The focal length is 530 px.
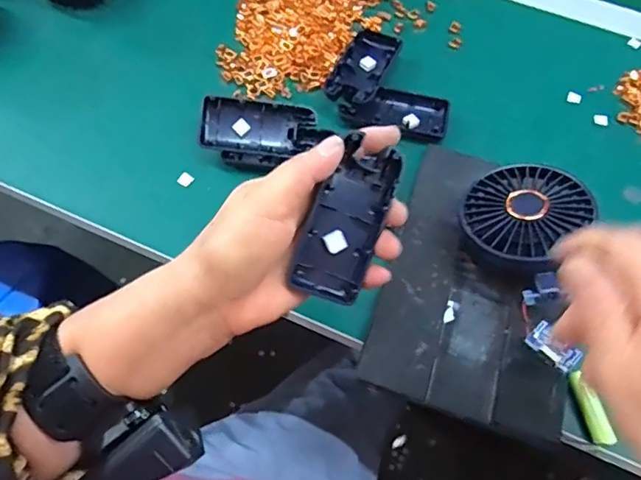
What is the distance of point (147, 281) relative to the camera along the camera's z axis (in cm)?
28.3

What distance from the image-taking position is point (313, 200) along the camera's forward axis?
11.78 inches

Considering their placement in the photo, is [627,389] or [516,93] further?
[516,93]

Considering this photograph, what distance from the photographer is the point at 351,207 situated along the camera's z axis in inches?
12.43

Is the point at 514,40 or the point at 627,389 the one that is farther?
the point at 514,40

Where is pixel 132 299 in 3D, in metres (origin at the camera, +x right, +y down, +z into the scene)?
(-0.098, 0.031, 0.280)

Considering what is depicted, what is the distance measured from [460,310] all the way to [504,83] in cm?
24.1

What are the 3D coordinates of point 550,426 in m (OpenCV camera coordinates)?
(0.148, 0.121, 0.345)

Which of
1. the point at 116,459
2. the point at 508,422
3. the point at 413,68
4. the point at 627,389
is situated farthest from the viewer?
the point at 413,68

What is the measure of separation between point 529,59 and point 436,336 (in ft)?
1.004

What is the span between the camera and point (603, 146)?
47.3 cm

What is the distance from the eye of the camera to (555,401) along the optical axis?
0.346 m

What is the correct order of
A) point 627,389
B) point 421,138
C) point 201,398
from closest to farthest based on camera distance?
1. point 627,389
2. point 421,138
3. point 201,398

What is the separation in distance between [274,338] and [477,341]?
81.3 cm

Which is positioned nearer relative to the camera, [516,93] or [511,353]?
[511,353]

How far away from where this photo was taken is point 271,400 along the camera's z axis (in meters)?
0.632

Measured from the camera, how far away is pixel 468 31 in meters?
0.526

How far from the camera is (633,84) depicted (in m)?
0.491

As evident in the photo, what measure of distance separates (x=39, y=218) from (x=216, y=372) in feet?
1.843

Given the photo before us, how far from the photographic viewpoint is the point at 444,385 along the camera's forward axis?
35.8 cm

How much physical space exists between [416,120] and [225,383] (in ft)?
2.756

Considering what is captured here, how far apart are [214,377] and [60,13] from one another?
31.68 inches

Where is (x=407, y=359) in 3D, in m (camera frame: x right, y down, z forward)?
(0.058, 0.079, 0.355)
